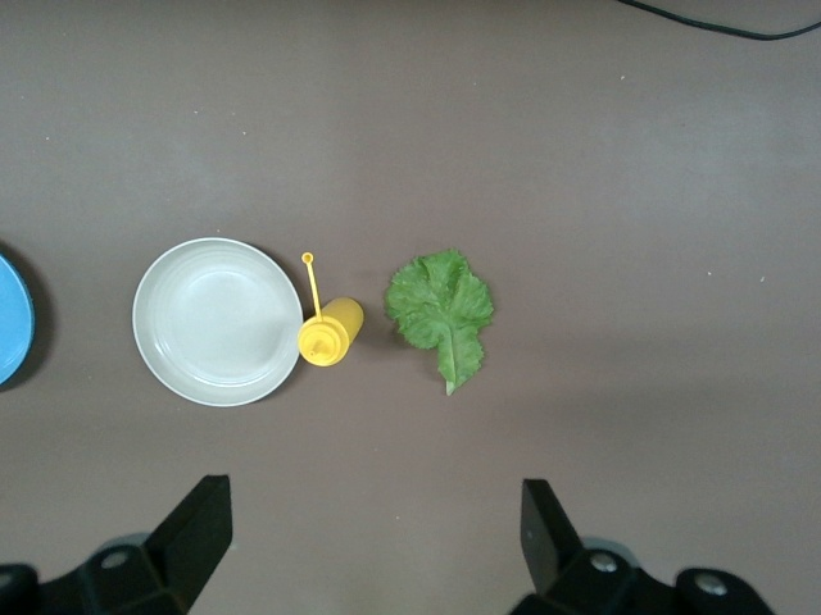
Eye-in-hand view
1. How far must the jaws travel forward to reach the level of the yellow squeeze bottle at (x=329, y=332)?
11.1 inches
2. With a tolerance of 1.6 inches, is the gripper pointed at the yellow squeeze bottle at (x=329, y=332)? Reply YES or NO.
NO
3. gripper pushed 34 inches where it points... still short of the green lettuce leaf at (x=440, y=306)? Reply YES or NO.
NO
